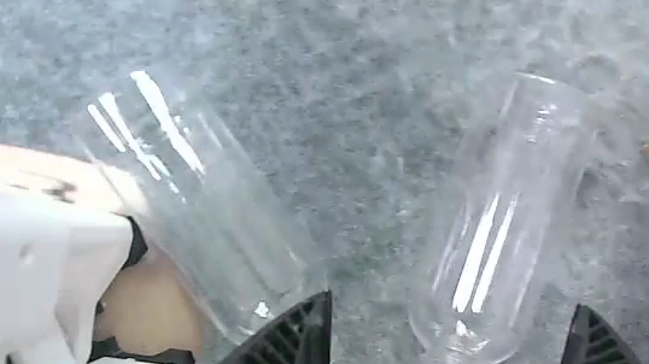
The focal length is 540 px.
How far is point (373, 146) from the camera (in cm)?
21.4
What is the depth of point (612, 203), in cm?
21.9
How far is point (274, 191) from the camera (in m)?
0.21
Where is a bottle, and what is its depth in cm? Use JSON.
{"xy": [504, 204], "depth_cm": 21.6}
